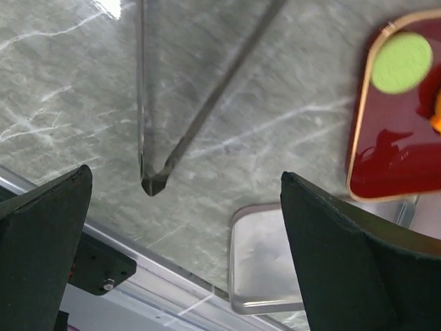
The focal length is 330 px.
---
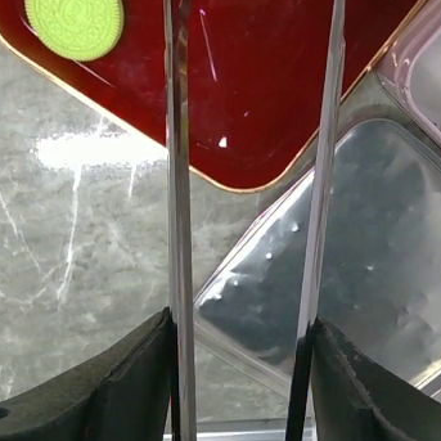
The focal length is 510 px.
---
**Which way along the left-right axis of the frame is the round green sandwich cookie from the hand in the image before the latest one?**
right

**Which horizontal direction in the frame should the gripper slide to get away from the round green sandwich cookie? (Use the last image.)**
right

